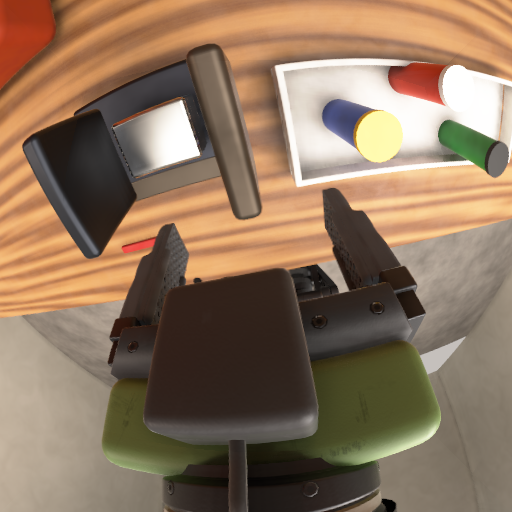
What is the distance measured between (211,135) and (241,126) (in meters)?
0.021

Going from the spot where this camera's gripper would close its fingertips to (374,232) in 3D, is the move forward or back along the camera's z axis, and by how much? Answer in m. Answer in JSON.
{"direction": "back", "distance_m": 0.052}

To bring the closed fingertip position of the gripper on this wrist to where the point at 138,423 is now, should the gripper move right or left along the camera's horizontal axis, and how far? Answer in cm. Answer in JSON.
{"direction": "left", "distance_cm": 2.9}

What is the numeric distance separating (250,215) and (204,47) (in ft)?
0.429

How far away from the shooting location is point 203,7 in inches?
8.65

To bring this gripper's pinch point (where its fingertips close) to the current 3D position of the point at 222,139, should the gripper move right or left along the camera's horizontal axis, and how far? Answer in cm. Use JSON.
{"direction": "left", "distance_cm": 1.9}

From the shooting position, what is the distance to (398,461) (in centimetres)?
285.0

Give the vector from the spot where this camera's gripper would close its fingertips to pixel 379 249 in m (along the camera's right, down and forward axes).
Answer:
(0.055, 0.018, -0.061)

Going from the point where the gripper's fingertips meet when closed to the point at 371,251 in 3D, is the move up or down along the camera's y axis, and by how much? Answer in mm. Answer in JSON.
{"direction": "down", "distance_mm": 19}

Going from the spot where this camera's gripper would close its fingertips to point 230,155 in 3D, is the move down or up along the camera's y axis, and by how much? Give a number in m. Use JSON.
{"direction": "up", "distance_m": 0.049}

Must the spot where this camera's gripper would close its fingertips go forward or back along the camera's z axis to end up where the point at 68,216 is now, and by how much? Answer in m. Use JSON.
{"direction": "forward", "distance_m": 0.025}

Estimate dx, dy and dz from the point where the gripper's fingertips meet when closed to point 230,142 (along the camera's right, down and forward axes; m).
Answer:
(-0.014, -0.057, 0.001)

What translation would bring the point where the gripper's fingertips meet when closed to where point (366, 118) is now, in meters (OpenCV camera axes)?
(0.117, -0.120, 0.055)

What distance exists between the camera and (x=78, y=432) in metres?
2.170

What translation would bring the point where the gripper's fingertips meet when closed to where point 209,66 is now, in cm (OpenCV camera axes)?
(-2.6, -9.7, -3.4)

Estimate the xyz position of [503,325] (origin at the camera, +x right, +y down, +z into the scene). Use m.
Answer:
(3.330, 0.935, 2.077)

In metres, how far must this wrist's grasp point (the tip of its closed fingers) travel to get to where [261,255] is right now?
0.364

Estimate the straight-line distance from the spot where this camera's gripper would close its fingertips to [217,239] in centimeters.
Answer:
33.8

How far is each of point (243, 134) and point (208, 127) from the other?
0.081ft

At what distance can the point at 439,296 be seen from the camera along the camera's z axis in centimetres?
206.2
